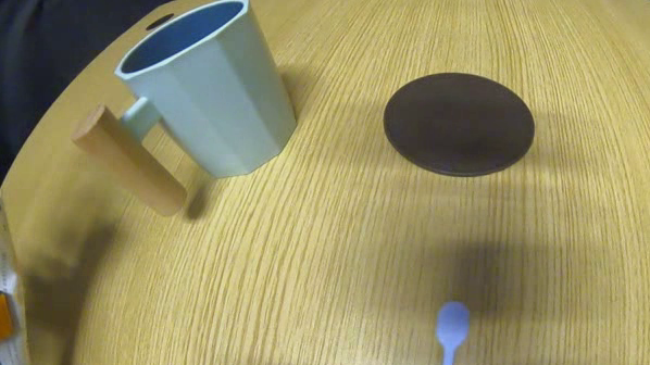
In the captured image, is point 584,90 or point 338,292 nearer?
point 338,292

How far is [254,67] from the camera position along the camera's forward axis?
0.161m

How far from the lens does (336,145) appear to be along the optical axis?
197mm

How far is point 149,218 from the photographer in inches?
8.21

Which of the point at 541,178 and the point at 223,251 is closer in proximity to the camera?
the point at 541,178

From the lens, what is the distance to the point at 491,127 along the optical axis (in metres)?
0.178

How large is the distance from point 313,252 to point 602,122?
19.3 centimetres

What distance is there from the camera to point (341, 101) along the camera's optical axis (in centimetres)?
21.9

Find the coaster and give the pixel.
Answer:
(459, 124)

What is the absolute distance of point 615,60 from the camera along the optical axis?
0.648 ft

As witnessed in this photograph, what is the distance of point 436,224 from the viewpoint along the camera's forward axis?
15.3 cm

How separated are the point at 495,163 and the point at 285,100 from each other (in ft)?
0.403

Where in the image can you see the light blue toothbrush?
[445,363]

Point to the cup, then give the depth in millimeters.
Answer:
[211,97], 152 millimeters

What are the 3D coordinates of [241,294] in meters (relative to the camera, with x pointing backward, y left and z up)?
(-0.159, 0.043, -0.059)

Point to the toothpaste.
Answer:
[0,265]

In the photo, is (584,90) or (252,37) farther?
(584,90)

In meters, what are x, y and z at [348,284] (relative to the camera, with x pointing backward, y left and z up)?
(-0.148, -0.009, -0.050)

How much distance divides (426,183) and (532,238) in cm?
6.0

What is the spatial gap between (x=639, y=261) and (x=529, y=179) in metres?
0.075

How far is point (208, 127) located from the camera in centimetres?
16.5
